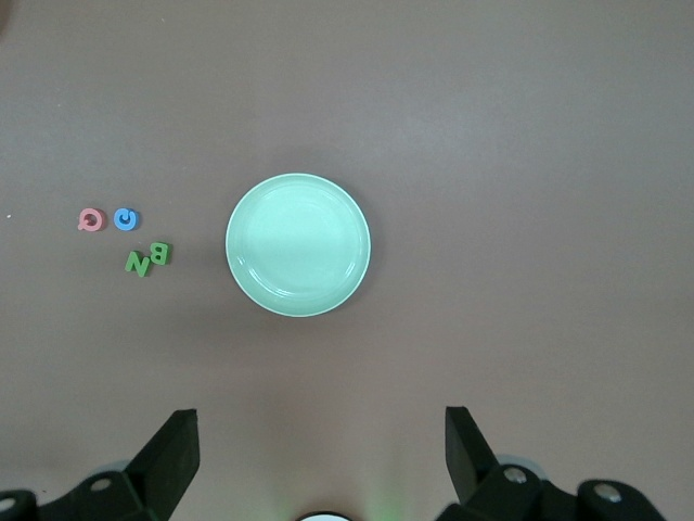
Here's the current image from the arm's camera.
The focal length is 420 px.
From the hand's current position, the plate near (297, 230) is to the left.
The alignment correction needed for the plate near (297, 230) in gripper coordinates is 5.8 cm left and 5.4 cm up.
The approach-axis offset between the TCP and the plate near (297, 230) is 43.8 cm.
